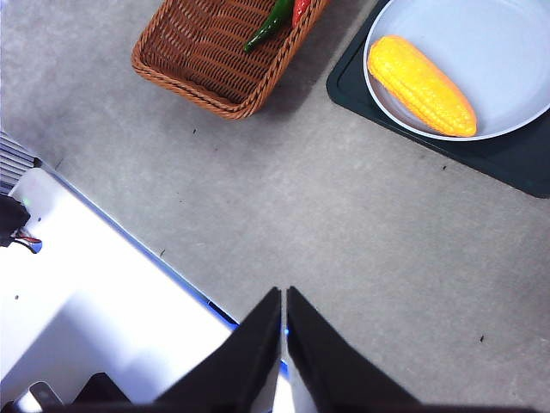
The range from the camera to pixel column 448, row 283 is 0.36m.
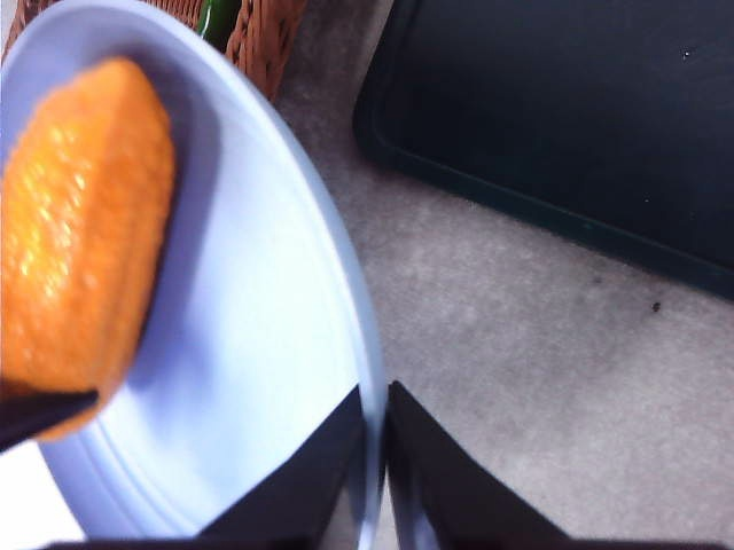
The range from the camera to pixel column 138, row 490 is 0.17m.
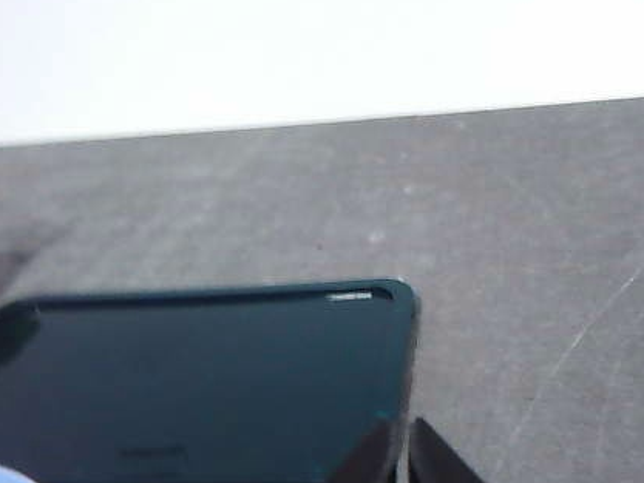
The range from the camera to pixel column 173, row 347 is 0.40m.
